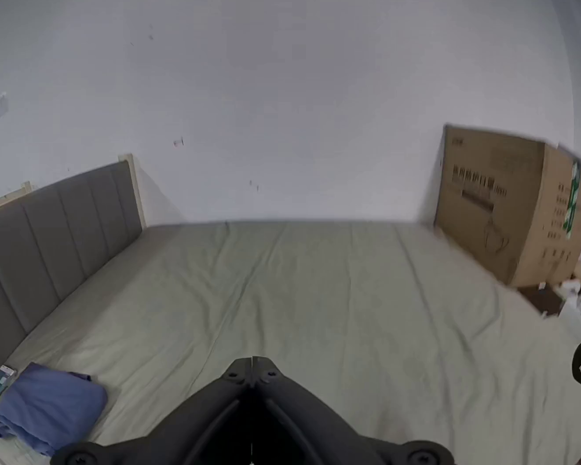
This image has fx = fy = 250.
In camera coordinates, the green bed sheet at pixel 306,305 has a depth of 58.9 cm.
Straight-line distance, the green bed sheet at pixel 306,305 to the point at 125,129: 112.7 cm.
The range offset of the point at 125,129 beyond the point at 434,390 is 60.7 cm.
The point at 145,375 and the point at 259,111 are 101.9 cm apart.
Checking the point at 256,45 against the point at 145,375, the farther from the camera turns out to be the point at 256,45.
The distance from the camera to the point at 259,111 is 99.4 cm.
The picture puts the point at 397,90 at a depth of 97.1 cm.
